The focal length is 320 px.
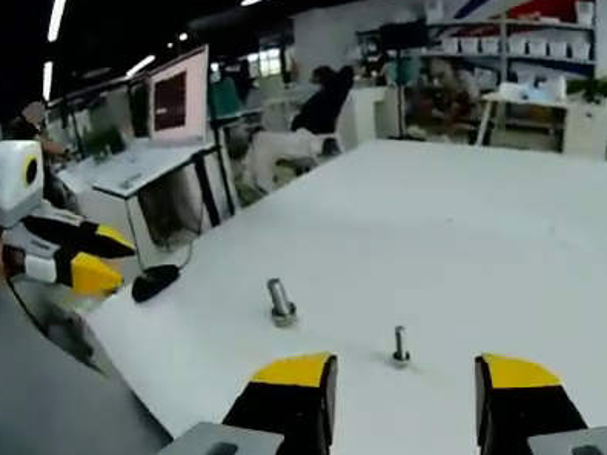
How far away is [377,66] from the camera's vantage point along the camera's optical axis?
4403mm

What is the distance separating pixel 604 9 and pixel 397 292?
5677mm

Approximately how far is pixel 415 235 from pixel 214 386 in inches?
16.86

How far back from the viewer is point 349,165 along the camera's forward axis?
1023mm

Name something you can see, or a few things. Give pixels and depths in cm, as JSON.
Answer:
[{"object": "stud", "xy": [280, 302], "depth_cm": 42.4}, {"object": "bolt", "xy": [400, 349], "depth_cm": 32.5}]

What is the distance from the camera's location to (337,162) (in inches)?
42.62

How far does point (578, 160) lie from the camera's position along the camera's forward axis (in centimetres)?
77.4

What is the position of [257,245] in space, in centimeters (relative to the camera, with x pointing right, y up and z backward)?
(-9.5, -3.6, -65.8)

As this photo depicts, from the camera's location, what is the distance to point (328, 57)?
581.9cm

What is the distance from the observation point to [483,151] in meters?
0.974

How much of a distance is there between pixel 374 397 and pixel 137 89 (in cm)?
593.8

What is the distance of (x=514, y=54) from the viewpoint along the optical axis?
3766 millimetres

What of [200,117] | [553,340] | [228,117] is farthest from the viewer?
[228,117]

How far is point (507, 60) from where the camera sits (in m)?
3.924

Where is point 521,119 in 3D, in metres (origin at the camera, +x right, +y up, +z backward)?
(3.200, 1.664, -3.890)

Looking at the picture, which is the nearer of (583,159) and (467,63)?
(583,159)

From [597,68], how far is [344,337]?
5447 mm

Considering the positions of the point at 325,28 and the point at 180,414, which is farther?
the point at 325,28
